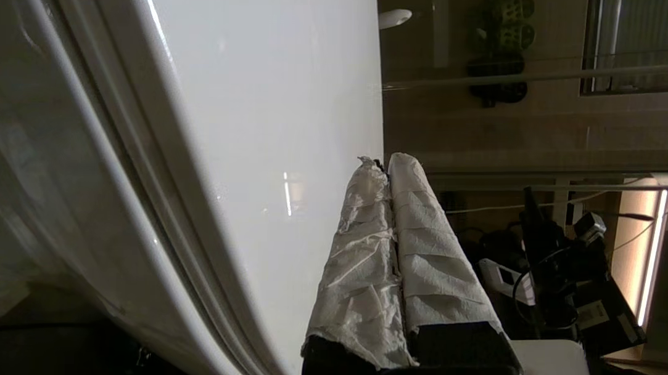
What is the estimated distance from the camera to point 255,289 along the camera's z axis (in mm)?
228

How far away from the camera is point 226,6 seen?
207 mm

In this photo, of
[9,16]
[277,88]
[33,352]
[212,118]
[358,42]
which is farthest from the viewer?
[33,352]

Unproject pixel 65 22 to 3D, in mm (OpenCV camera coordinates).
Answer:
(-98, -61, 149)

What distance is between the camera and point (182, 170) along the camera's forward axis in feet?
0.600

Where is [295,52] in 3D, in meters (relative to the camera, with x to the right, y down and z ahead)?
(-0.027, -0.097, 0.286)

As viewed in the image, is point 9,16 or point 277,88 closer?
point 9,16

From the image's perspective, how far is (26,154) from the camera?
0.626 feet

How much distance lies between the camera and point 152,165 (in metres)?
0.178

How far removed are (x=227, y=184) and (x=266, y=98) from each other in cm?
6.9

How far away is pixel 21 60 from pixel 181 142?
0.215ft

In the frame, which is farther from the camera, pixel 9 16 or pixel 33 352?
pixel 33 352

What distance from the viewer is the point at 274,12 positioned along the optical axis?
0.253 meters

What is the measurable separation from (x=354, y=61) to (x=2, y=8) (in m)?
0.320

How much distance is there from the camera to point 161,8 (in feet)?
0.531

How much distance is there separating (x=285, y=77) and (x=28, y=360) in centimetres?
56.4

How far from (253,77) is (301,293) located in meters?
0.156

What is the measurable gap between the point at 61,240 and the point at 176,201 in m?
0.087

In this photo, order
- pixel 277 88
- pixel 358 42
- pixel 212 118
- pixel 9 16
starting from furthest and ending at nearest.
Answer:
pixel 358 42 > pixel 277 88 > pixel 212 118 > pixel 9 16

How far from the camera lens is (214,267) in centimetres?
21.0

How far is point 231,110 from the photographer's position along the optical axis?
0.209m

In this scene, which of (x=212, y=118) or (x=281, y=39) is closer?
(x=212, y=118)

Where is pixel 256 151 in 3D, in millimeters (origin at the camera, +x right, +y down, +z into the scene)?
(-45, -21, 235)
